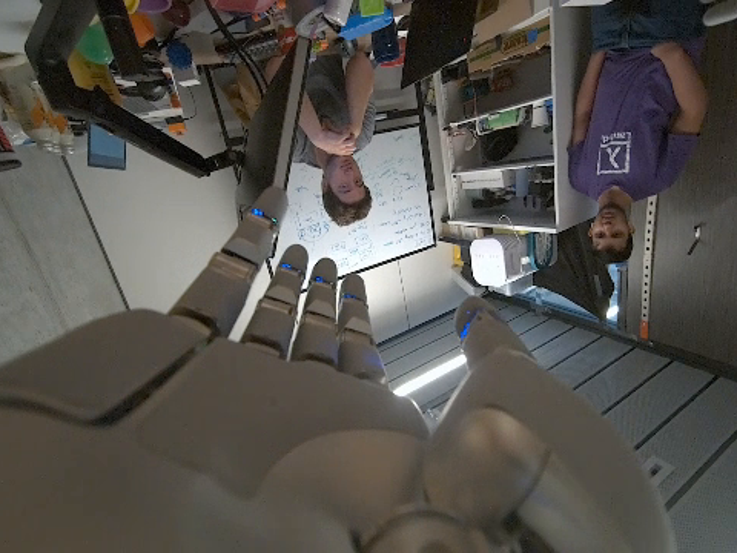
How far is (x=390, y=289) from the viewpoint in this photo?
252.6 cm

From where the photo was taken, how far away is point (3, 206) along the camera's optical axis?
1152 mm

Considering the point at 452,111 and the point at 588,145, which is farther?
the point at 452,111

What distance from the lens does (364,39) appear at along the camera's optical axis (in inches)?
44.98

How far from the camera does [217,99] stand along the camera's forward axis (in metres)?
1.893

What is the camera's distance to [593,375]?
1.698 meters

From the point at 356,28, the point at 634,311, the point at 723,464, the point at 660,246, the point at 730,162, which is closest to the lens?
the point at 356,28

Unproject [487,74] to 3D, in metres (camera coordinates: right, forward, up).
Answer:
(0.667, 1.887, 1.036)

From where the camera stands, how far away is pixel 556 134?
1.532m

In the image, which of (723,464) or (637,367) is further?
(637,367)

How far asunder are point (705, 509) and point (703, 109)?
4.225 feet

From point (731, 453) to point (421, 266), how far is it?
1.812 meters

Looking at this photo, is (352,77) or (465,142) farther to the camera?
(465,142)

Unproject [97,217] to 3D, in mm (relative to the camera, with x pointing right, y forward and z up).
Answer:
(-1455, 1911, 292)

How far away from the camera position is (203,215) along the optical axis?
2174 mm

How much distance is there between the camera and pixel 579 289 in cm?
194.2

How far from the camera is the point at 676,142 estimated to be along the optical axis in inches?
49.77

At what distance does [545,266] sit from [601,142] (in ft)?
2.496

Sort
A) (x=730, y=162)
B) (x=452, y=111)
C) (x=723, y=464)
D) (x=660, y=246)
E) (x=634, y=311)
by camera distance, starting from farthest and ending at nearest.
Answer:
(x=452, y=111) → (x=634, y=311) → (x=660, y=246) → (x=730, y=162) → (x=723, y=464)

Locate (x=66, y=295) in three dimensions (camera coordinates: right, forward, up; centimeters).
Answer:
(-115.9, 136.6, -7.1)

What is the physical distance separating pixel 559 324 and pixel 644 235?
0.719 m

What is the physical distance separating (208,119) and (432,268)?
1716 millimetres

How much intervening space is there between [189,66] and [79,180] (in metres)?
1.342
